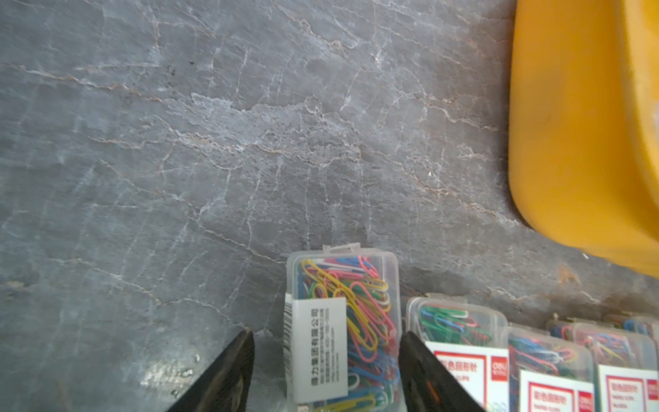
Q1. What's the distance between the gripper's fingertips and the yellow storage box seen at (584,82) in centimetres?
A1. 16.6 cm

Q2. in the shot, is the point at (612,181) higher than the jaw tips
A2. yes

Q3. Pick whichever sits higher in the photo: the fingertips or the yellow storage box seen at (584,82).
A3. the yellow storage box seen at (584,82)

